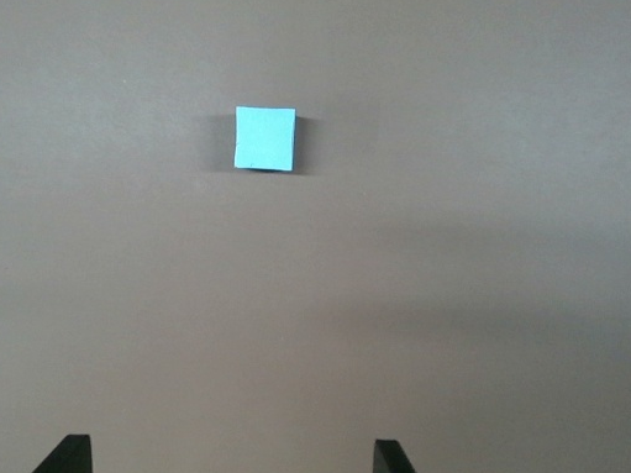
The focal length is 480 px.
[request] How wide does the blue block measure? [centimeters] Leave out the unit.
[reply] 5.7
